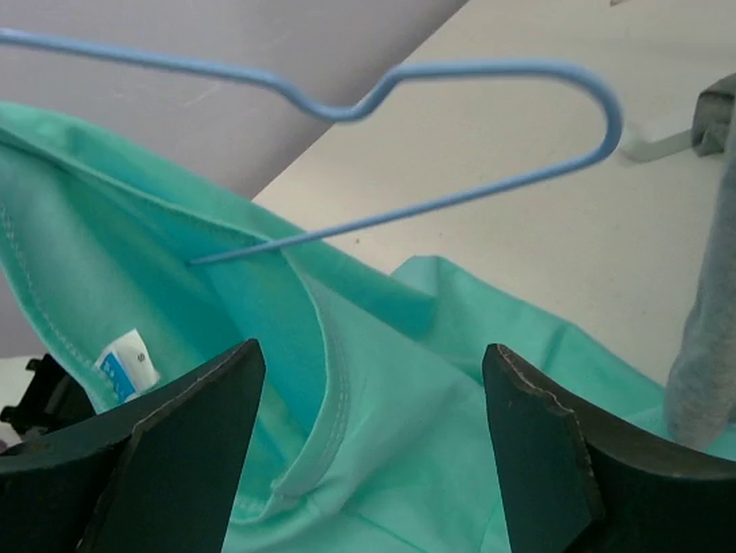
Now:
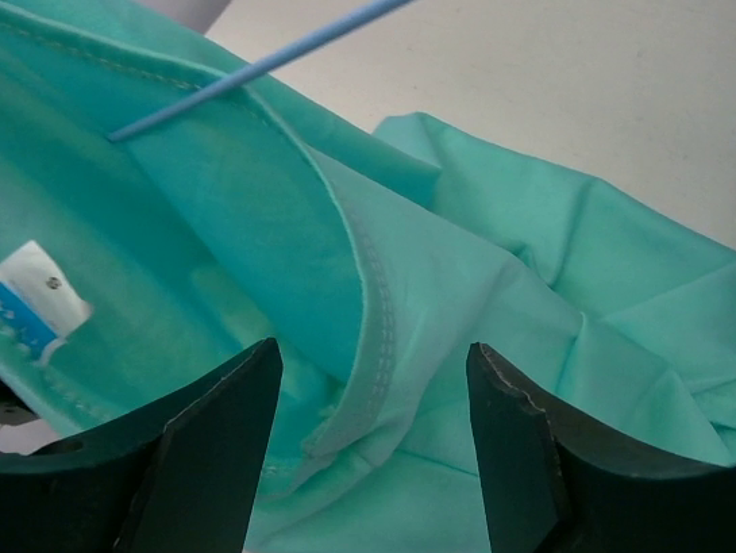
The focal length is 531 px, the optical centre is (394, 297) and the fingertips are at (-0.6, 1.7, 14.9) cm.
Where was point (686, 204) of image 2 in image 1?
[638, 351]
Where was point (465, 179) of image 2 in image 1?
[466, 313]
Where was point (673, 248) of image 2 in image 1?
[622, 385]
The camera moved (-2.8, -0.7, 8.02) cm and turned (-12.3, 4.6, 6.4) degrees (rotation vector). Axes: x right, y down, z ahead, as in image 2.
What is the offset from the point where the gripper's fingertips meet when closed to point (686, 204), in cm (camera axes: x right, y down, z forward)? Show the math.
Same point in image 1: (638, 351)
Lens distortion: small
Without the rotation = (638, 351) rotated by (12.3, -4.6, -6.4) degrees = (587, 212)
Parallax in x = 587 - 686 = -99 px
Pixels from centre = 587 - 394 = 193 px
Depth = (focal length * move right - pixels from centre * move ahead) / parallax = (531 * (-2.8) - 193 * 8.02) / (-99) = (-1486.8 - 1547.86) / (-99) = -3034.66 / (-99) = 30.7 cm
Right of the camera: about 17.1 cm
Down from the camera: about -5.4 cm
From the fingertips = (right, down, depth) - fingertips = (17.1, -5.4, 30.7) - (-0.6, 1.7, 14.9) = (17.7, -7.1, 15.8) cm
Would closing now pinch that exact spot? no
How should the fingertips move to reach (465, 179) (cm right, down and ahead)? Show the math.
Same point in image 1: (466, 313)
Lens distortion: small
Without the rotation = (466, 313) rotated by (12.3, -4.6, -6.4) degrees = (419, 192)
Parallax in x = 419 - 465 = -46 px
Pixels from centre = 419 - 394 = 25 px
Depth = (focal length * move right - pixels from centre * move ahead) / parallax = (531 * (-2.8) - 25 * 8.02) / (-46) = (-1486.8 - 200.5) / (-46) = -1687.3 / (-46) = 36.7 cm
Right of the camera = (x - centre x) * depth / focal length = (465 - 394) * 36.7 / 531 = 4.9 cm
Down from the camera = (y - centre y) * depth / focal length = (179 - 297) * 36.7 / 531 = -8.2 cm
From the fingertips = (right, down, depth) - fingertips = (4.9, -8.2, 36.7) - (-0.6, 1.7, 14.9) = (5.5, -9.9, 21.8) cm
Would closing now pinch that exact spot? no
